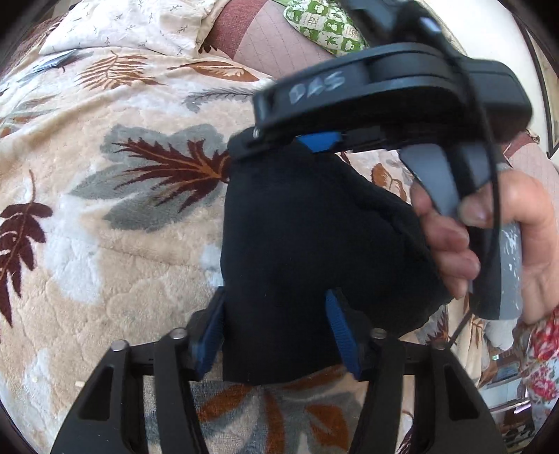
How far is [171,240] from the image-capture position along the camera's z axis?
119mm

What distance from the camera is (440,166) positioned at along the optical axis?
0.259 ft

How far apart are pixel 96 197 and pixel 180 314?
94 mm

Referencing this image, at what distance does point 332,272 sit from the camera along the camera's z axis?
0.400 feet

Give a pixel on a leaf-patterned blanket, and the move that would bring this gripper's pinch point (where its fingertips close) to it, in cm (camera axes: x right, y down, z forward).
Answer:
[104, 217], offset (-10.6, -4.6, -3.1)

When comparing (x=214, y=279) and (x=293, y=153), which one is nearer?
(x=214, y=279)

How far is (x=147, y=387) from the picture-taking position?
72mm

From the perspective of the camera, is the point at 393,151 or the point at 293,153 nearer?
the point at 293,153

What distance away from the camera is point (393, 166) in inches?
16.79

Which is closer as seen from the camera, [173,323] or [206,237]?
[173,323]

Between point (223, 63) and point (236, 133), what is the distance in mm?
261

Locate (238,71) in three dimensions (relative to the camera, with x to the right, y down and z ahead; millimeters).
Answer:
(-76, -309, 315)

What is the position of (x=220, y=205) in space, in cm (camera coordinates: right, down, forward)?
(-4.2, -2.2, 15.2)

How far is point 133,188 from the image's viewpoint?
0.121 metres

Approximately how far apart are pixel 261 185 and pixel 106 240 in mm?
106

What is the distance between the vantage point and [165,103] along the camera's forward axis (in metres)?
0.181

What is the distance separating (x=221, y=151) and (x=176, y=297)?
13.6 cm

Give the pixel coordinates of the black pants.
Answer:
[300,238]

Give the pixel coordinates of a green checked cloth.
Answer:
(324,27)

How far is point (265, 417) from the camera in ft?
0.294
